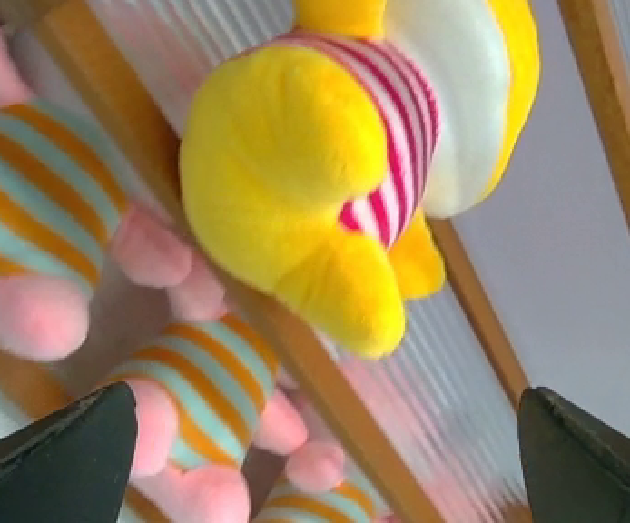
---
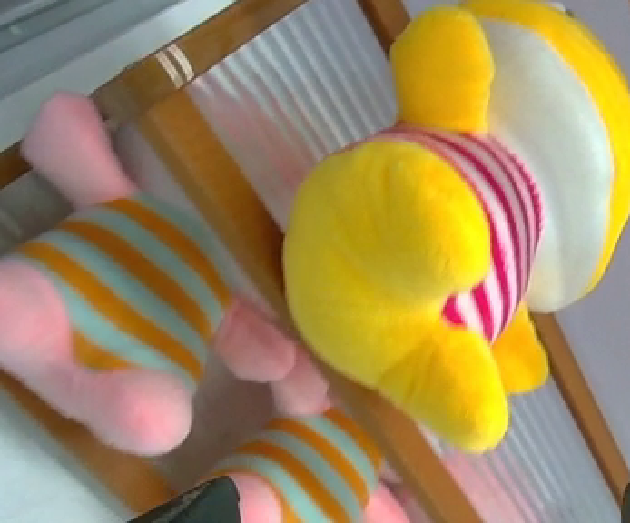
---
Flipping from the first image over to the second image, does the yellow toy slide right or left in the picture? right
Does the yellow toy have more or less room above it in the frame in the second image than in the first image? more
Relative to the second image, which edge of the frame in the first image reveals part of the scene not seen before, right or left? right
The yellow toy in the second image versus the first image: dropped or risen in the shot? dropped
